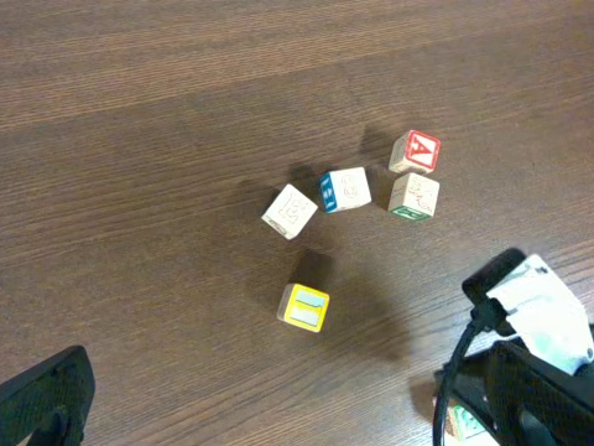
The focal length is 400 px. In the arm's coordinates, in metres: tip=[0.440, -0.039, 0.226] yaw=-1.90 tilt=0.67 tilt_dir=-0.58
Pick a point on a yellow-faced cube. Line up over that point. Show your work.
Yellow-faced cube: at (305, 306)
Spot straight below the gripper: (232, 320)
Offset right in the picture ≈ 0.053 m
Offset up in the picture ≈ 0.012 m
Picture right, in the arm's axes = (cos(yaw), sin(yaw)) = (cos(-1.90), sin(-1.90)) = (-0.323, -0.946)
Picture up, in the arm's axes = (-sin(yaw), cos(yaw)) = (0.946, -0.323)
Move = offset right × picture right + offset up × picture up = 0.053 × (-0.323, -0.946) + 0.012 × (0.946, -0.323) = (-0.006, -0.054) m
Goal = tip + move = (0.440, -0.039) + (-0.006, -0.054) = (0.434, -0.093) m
Length of the move = √((-0.006)² + (-0.054)²) = 0.054 m
Lined up already (within 0.02 m)? 0.054 ≥ 0.02, so no
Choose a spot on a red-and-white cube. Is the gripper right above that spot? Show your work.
Red-and-white cube: at (416, 150)
Spot straight below the gripper: (232, 320)
Offset right in the picture ≈ 0.151 m
Offset up in the picture ≈ 0.145 m
Picture right, in the arm's axes = (cos(yaw), sin(yaw)) = (cos(-1.90), sin(-1.90)) = (-0.323, -0.946)
Picture up, in the arm's axes = (-sin(yaw), cos(yaw)) = (0.946, -0.323)
Move = offset right × picture right + offset up × picture up = 0.151 × (-0.323, -0.946) + 0.145 × (0.946, -0.323) = (0.088, -0.190) m
Goal = tip + move = (0.440, -0.039) + (0.088, -0.190) = (0.528, -0.229) m
Length of the move = √(0.088² + (-0.190)²) = 0.209 m
Lined up (within 0.02 m)? 0.209 ≥ 0.02, so no
